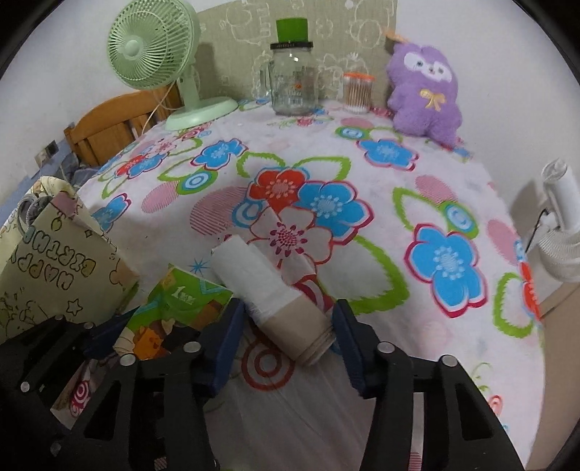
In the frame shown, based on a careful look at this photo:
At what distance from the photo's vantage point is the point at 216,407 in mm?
95

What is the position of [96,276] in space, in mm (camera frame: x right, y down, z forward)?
(-129, 19, 109)

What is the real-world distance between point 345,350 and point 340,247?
8.4cm

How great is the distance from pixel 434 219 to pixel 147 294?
0.247 m

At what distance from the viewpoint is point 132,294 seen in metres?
0.142

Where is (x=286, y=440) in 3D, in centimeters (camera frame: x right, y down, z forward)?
(-0.1, 9.9, 8.3)

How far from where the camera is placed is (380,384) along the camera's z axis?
0.197 feet

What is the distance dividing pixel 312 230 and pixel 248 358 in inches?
4.00

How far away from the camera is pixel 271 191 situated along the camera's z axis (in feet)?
0.663

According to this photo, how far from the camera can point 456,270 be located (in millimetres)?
136

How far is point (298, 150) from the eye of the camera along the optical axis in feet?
0.823

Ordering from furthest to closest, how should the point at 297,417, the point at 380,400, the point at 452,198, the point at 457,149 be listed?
1. the point at 457,149
2. the point at 452,198
3. the point at 297,417
4. the point at 380,400

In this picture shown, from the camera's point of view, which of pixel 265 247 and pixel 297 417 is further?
pixel 265 247

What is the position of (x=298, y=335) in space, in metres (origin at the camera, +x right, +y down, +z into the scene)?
(0.005, 0.042, 0.103)

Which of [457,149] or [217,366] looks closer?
[217,366]

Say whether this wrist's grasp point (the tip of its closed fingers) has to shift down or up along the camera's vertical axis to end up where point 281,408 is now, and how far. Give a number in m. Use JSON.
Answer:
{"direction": "down", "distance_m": 0.047}

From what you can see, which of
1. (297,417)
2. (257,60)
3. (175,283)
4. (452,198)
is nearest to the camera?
(297,417)

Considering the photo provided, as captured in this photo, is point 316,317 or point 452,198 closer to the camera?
point 316,317

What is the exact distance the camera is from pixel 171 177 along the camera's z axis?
0.242m

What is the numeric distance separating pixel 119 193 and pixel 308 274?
0.284 metres

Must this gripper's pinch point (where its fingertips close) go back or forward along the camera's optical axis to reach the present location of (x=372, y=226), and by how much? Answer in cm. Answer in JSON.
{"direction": "forward", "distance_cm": 3.9}

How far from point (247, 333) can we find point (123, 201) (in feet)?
0.788

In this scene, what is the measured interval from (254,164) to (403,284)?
0.195 meters

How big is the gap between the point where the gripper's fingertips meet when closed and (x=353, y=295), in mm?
40

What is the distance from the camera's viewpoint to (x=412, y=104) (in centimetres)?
25.3

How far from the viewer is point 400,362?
0.064 meters

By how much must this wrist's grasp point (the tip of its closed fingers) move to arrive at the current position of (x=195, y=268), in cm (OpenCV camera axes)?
(-6.9, -2.2, 2.5)
